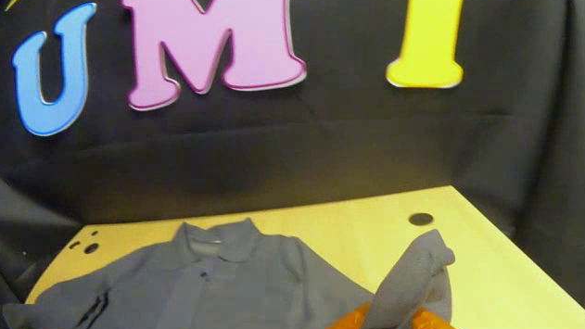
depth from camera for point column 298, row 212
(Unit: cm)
That's 65.7 centimetres.

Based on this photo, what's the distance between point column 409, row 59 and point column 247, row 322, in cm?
Around 56.8 centimetres, point to point.

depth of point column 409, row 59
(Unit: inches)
Point column 409, row 59 sits about 19.8 inches away.

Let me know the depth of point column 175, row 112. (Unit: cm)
Estimated at 55.2 centimetres.

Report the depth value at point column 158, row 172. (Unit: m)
Somewhere near 0.631 metres.

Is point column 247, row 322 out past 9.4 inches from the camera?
yes

